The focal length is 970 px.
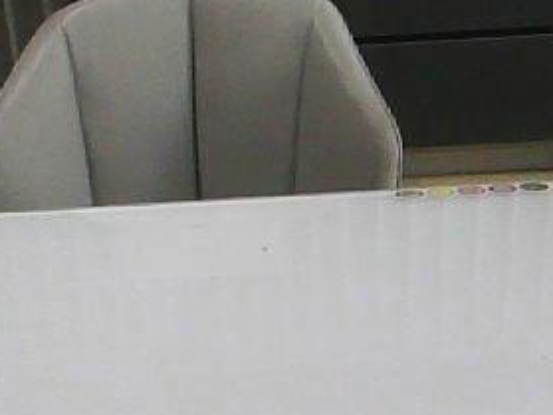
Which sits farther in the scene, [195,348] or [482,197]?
[482,197]

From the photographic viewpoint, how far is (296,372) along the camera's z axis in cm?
56.3

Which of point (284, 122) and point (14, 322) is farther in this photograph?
point (284, 122)

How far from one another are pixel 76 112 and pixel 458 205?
49.7 cm

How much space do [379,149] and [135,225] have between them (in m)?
0.313

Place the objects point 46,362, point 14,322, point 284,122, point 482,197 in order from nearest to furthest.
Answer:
point 46,362 < point 14,322 < point 482,197 < point 284,122

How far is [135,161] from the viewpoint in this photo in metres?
1.145

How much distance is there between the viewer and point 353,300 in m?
0.657

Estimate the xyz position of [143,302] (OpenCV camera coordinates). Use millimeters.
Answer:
(-92, 66, 669)

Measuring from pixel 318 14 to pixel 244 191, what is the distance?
0.709 ft

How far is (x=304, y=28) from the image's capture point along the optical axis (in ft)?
3.660

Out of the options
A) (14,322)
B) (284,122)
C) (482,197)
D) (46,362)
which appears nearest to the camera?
(46,362)

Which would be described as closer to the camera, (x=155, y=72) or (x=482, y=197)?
(x=482, y=197)

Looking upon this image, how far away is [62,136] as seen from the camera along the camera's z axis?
3.662ft

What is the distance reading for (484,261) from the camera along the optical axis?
0.711 m

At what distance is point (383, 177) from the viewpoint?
3.370 feet

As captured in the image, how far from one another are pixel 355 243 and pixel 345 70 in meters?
0.353

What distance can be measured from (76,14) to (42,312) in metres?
0.568

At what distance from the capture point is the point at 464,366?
56.2 centimetres

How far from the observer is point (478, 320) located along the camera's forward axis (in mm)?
619

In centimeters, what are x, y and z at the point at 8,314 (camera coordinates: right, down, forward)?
(-18.2, 7.3, 66.1)

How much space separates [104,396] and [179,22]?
0.697 metres

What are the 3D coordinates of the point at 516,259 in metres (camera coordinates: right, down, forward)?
(0.175, 0.038, 0.713)
